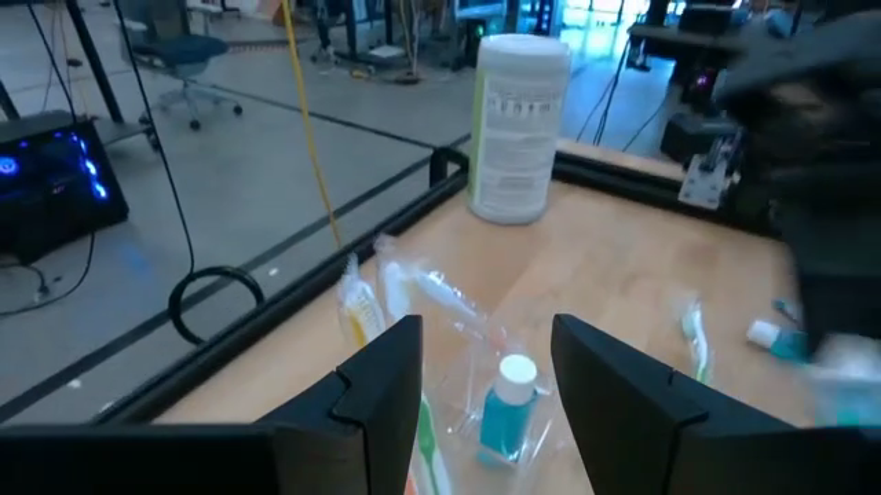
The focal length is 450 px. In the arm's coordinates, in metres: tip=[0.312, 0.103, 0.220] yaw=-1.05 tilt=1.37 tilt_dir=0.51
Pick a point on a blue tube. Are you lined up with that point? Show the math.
Blue tube: pixel (508, 407)
Where the gripper would land if it went straight down: below the picture
Offset right in the picture ~ 0.036 m
Offset up in the picture ~ 0.098 m
Picture right, in the arm's axes = (cos(yaw), sin(yaw)) = (cos(-1.05), sin(-1.05)) = (0.498, -0.867)
Picture up, in the arm's axes = (-sin(yaw), cos(yaw)) = (0.867, 0.498)
Move = offset right * picture right + offset up * picture up = 0.036 * (0.498, -0.867) + 0.098 * (0.867, 0.498) = (0.103, 0.018) m
New position = tip + move = (0.312, 0.103) + (0.103, 0.018) = (0.415, 0.121) m
Length of the move = sqrt(0.103**2 + 0.018**2) = 0.105 m
Lined up (within 0.02 m)? 0.105 >= 0.02, so no
